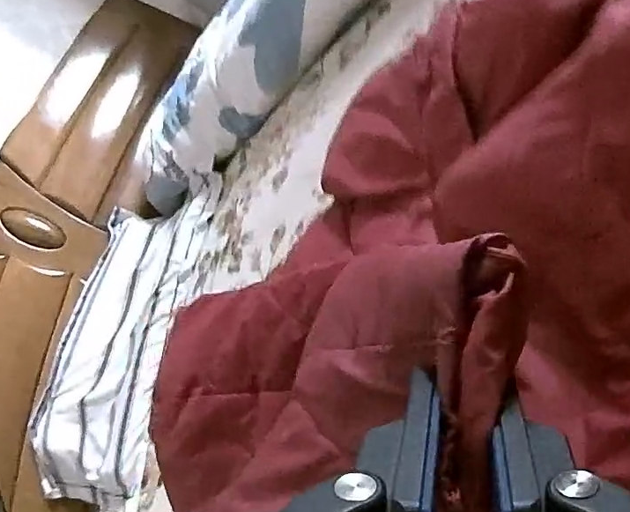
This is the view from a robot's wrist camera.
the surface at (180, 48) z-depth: 1.706 m
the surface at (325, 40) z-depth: 0.811 m
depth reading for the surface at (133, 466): 0.843 m
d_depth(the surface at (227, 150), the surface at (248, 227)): 0.299 m
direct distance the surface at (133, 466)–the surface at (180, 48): 1.352 m
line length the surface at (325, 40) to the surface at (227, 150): 0.356 m
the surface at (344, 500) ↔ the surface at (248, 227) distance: 0.722 m
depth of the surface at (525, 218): 0.181 m
